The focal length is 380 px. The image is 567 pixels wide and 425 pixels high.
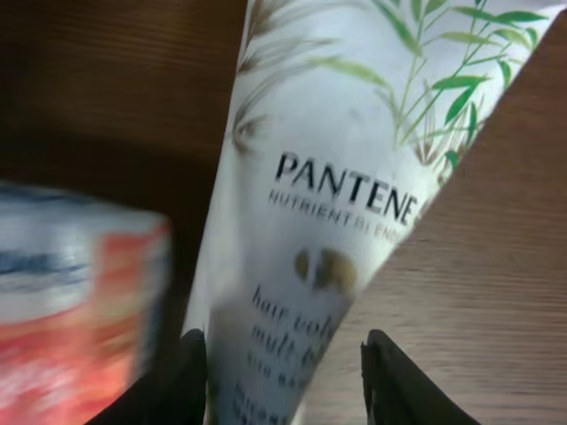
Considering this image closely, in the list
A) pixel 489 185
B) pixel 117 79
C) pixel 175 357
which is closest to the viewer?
pixel 175 357

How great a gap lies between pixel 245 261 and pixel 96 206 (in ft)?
0.129

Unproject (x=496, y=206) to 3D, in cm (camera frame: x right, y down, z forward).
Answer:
(7.4, -0.2, 13.2)

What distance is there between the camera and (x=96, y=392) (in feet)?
0.306

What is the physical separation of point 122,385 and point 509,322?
5.44 inches

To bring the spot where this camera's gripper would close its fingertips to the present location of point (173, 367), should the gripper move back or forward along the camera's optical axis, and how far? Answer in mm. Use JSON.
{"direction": "back", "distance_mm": 21}

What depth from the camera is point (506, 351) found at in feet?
0.497

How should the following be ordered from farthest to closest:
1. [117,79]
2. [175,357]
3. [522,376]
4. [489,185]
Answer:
[522,376] > [489,185] > [117,79] > [175,357]

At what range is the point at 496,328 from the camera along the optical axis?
14.7cm

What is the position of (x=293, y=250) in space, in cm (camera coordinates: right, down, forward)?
(0.2, 0.8, 7.8)

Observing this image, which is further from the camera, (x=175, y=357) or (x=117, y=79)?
(x=117, y=79)

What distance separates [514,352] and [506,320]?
0.017 meters

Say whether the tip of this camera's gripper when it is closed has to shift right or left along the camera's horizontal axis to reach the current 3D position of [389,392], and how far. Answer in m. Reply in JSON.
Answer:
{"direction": "right", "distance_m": 0.021}

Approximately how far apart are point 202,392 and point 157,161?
6.1cm

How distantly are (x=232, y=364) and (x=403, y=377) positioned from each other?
0.035m

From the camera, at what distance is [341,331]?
0.134 metres

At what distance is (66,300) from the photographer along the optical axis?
86mm

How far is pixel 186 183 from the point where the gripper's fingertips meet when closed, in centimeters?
5.3

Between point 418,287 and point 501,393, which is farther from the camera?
point 501,393

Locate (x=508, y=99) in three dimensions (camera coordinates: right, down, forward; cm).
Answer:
(7.2, -3.6, 12.2)

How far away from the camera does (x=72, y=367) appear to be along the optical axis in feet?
0.293

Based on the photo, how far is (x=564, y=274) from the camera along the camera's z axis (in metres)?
0.146

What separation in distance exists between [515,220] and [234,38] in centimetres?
11.2

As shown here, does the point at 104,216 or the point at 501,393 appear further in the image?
the point at 501,393

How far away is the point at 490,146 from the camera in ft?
0.412

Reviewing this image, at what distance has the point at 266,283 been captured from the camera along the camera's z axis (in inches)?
3.08

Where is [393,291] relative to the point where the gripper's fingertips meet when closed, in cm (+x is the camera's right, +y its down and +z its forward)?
(4.0, -0.7, 3.9)
